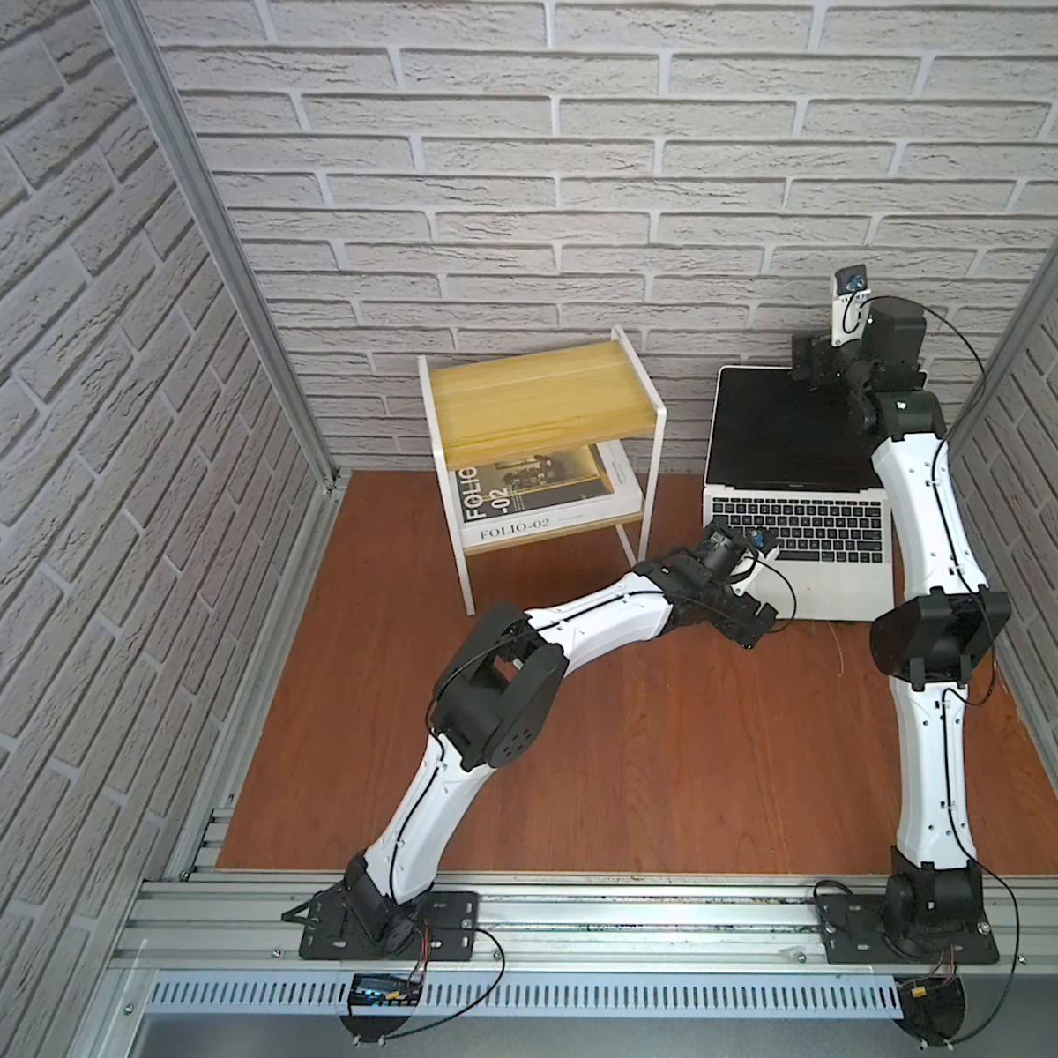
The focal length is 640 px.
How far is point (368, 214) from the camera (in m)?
0.889
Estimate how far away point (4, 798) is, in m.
0.596
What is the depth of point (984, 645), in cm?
64.5
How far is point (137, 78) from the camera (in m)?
0.740
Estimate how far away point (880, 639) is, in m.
0.690
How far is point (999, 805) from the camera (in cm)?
86.0
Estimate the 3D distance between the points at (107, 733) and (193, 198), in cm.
67.9
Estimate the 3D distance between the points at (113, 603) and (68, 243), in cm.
37.8
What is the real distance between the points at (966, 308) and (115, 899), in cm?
139.8
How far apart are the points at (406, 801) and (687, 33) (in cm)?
88.6
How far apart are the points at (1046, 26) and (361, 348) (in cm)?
99.8
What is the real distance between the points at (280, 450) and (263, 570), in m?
0.214
